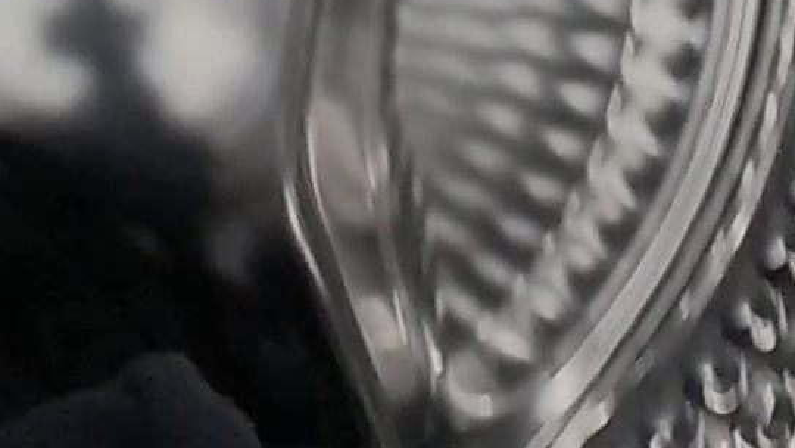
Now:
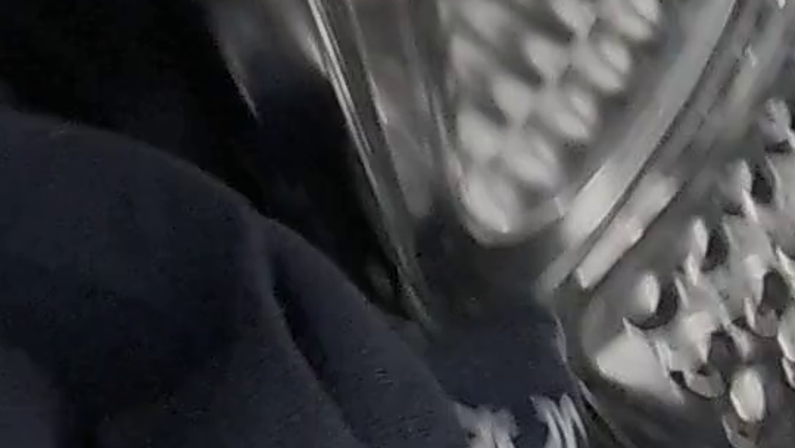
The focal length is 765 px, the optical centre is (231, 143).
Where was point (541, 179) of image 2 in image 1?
[520, 365]
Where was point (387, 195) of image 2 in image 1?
[370, 393]
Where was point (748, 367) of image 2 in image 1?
out of view
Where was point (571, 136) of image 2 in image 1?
[550, 324]
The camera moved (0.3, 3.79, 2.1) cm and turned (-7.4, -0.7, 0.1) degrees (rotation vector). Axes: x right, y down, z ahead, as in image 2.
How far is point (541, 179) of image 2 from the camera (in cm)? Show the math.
In image 1: (520, 365)
Lens distortion: too large to triangulate
Depth by eye ≈ 28.2 cm
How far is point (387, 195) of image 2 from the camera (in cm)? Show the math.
In image 1: (370, 393)
Lens distortion: too large to triangulate
Depth by eye ≈ 23.1 cm
